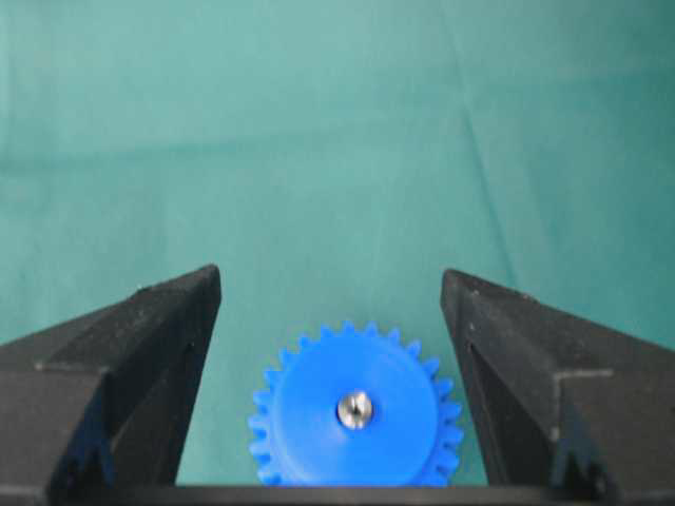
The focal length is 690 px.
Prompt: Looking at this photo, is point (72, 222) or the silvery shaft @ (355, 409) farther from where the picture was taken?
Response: point (72, 222)

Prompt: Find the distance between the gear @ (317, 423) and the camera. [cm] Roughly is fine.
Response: 24 cm

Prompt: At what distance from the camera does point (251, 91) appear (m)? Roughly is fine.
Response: 0.37 m

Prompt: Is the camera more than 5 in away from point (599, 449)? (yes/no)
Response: no

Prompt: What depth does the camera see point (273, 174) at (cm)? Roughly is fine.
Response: 34 cm

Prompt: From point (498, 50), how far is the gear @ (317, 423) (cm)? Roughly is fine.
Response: 24 cm

